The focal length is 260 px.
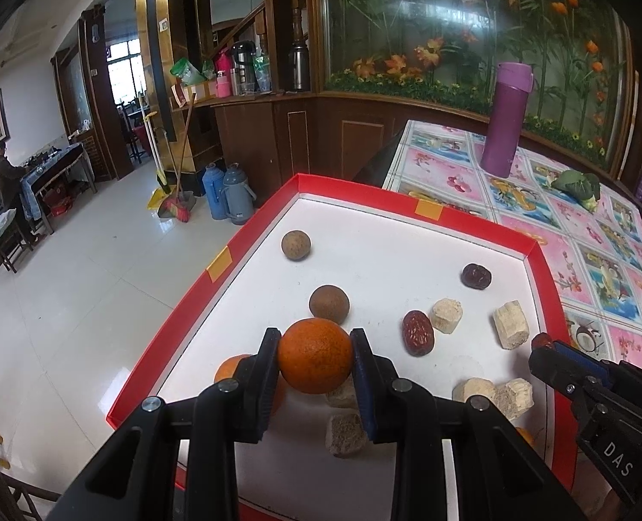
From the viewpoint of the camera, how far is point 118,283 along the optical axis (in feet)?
4.109

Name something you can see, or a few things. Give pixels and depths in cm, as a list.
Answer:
- orange (315, 355): 9.8 cm

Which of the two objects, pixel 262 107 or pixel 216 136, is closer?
pixel 262 107

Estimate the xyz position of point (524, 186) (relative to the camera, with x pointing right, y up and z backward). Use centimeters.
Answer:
(38.0, 14.0, -37.1)

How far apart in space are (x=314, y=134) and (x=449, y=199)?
1265mm

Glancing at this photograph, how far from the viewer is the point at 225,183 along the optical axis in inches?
56.72

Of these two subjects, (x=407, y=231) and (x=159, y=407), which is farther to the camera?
(x=407, y=231)

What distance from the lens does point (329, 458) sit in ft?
0.347

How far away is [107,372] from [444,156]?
1.473 m

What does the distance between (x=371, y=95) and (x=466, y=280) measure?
4.175ft

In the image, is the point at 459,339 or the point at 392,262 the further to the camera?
the point at 392,262

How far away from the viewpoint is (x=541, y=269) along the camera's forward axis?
185mm

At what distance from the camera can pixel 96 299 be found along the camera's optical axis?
45.53 inches

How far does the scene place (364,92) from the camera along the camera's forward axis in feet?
3.798

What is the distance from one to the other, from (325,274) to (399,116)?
1.259m

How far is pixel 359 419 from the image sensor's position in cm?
11.0

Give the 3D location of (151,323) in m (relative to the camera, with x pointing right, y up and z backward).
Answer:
(-0.824, -0.302, -1.067)

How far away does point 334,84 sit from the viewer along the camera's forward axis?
1205 millimetres
